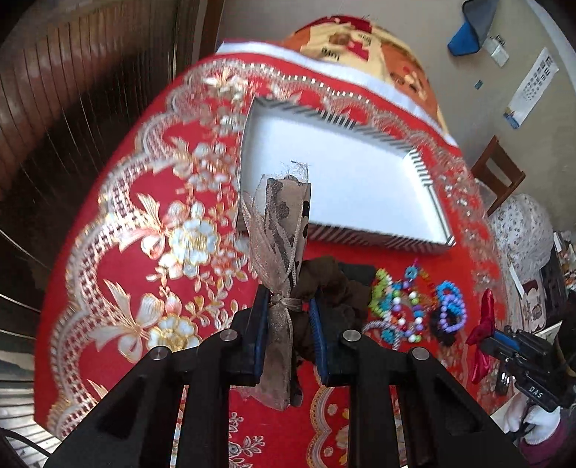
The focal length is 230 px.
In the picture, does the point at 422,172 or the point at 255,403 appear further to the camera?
the point at 422,172

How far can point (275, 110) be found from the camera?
0.333m

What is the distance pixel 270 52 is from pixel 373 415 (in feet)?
1.852

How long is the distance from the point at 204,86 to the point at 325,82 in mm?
251

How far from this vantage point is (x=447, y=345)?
241mm

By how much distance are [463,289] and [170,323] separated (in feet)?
1.435

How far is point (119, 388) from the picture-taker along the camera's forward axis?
4.3cm

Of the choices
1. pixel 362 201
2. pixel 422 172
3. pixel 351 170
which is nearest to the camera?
pixel 362 201

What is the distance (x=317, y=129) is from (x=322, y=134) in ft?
0.045

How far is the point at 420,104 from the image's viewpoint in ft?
1.575

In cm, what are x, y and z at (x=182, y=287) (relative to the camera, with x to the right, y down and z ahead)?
(-9.7, 4.9, 19.3)

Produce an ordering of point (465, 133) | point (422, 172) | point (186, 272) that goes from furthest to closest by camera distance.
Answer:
point (465, 133) > point (422, 172) > point (186, 272)

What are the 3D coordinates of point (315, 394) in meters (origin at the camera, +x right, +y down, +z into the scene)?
(0.026, 0.153, 0.180)

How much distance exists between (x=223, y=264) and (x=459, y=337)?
1.185 ft

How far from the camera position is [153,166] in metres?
0.240

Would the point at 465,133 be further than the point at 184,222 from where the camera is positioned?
Yes

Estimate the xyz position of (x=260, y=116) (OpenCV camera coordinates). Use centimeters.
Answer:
(-4.4, -18.9, 33.4)

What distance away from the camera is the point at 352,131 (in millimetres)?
371

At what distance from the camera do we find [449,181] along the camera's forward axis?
46.7cm

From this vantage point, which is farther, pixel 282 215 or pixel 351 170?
pixel 351 170

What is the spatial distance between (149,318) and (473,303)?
48.5 centimetres

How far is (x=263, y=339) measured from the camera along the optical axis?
0.256 feet

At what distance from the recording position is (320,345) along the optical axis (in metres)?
0.075
